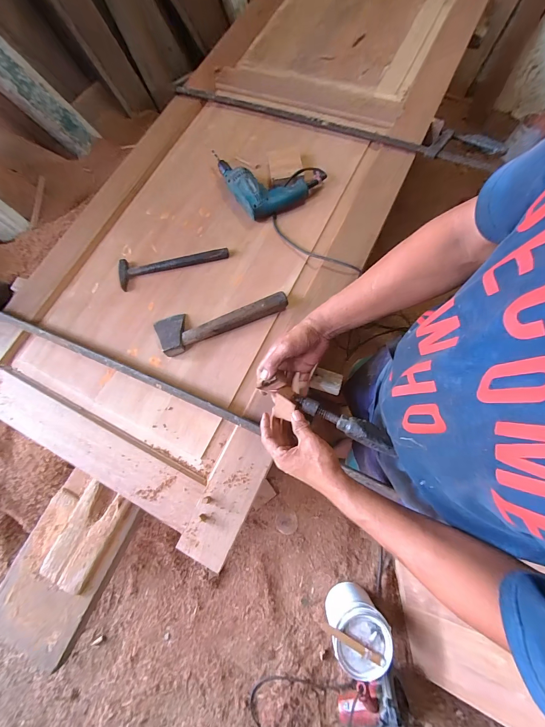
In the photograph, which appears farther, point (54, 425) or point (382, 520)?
point (54, 425)

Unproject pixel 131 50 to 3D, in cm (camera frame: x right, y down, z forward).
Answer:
(-56.8, -126.4, 121.5)

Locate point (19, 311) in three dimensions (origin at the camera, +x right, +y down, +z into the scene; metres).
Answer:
(-0.658, -0.134, 0.780)

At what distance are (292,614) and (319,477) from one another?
1050 mm

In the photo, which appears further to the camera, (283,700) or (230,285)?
(283,700)

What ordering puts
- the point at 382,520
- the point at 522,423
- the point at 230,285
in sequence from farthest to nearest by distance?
the point at 230,285 > the point at 382,520 > the point at 522,423

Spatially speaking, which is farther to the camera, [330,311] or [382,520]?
[330,311]

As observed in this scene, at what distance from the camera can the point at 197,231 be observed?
834 mm

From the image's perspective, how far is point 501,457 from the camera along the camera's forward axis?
233 millimetres

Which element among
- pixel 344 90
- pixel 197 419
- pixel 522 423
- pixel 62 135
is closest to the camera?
pixel 522 423

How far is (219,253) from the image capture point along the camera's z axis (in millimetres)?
777

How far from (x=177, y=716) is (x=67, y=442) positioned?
1162mm

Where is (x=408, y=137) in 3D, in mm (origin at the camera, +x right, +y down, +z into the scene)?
(385, -638, 849)

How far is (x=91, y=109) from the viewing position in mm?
1276

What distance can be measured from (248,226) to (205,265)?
162 mm

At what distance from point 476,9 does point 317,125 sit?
31.06 inches

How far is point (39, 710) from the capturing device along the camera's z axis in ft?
3.550

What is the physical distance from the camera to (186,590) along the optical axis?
3.839 feet

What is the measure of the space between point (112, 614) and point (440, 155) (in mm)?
1889

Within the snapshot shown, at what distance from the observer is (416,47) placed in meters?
1.012

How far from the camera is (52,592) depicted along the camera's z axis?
2.077 ft

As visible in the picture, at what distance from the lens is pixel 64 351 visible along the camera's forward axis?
736 mm

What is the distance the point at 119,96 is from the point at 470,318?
171.3cm
